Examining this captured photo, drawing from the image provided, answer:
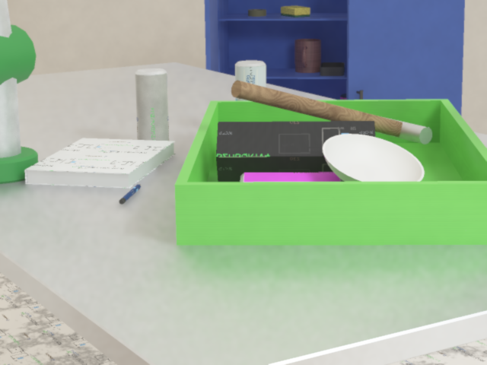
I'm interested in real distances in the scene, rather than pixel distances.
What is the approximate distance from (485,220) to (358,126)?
299mm

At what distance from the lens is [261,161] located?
5.154 feet

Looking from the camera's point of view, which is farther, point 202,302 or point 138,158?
point 138,158

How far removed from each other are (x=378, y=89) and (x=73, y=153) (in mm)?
1797

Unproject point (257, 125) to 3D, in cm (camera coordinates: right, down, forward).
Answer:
(2.0, -8.1, 160.2)

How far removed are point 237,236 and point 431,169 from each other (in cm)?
47.3

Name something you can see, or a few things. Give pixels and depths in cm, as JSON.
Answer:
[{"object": "bowl", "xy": [370, 160], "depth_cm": 152.5}, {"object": "hammer", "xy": [329, 111], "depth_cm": 169.6}]

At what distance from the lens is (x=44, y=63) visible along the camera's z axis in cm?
535.1

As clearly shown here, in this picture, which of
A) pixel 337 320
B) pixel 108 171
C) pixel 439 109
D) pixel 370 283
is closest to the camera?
pixel 337 320

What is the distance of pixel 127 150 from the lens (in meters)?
1.805

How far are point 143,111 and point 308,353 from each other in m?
0.915

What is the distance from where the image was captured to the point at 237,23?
3785 millimetres

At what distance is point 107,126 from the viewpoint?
2127 mm

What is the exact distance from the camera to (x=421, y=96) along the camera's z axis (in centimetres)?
348.9

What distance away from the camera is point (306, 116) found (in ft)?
6.315

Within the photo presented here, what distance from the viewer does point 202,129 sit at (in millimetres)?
1690

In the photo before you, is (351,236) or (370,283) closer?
(370,283)

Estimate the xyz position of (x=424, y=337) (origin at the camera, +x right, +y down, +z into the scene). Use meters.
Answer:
(0.175, 0.149, 1.100)
